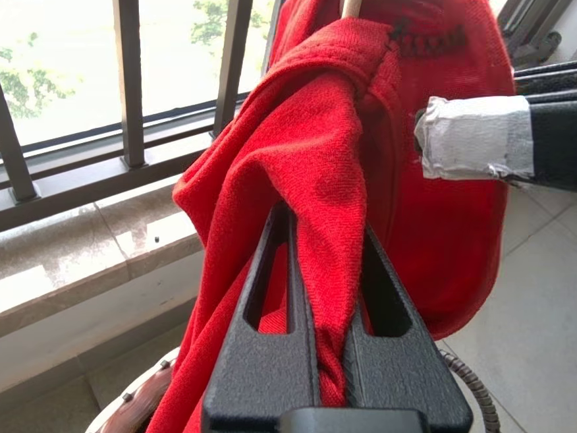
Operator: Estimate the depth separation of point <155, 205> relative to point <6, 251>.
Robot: Roughly 9.2 centimeters farther from the camera.
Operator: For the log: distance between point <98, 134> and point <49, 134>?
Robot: About 6.4 centimeters, straight-line.
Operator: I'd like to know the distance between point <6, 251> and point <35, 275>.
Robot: They're about 4.9 centimeters apart.
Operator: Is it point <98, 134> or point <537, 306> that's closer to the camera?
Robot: Point <98, 134> is closest.
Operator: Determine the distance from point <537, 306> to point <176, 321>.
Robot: Straight line: 81.7 centimeters.
